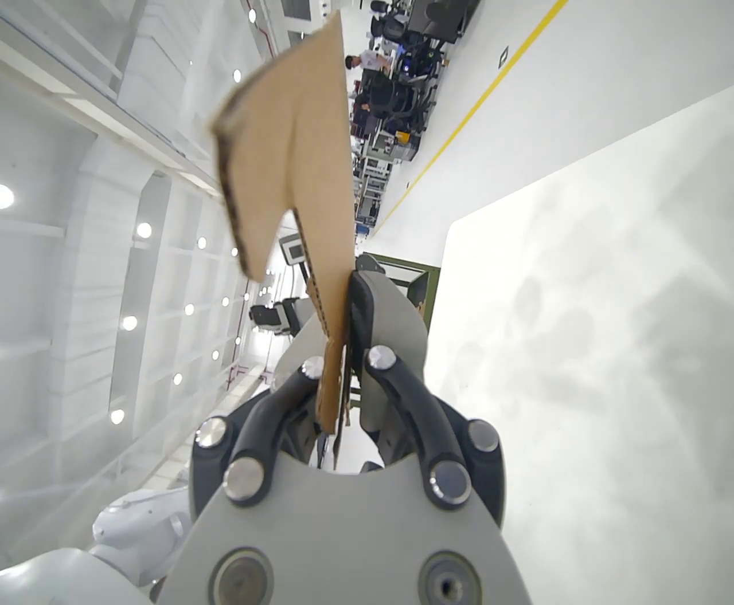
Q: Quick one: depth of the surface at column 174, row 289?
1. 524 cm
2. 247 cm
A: 1
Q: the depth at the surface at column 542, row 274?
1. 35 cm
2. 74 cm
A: 1
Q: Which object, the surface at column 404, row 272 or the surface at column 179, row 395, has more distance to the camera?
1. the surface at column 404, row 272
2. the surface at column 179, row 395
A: 2
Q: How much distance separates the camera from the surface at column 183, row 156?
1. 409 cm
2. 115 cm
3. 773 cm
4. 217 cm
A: 1
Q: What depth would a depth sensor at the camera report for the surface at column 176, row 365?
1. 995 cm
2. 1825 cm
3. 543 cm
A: 3
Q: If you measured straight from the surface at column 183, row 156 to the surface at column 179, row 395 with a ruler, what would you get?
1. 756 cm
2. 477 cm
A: 2
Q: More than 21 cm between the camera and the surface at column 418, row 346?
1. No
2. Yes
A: 1
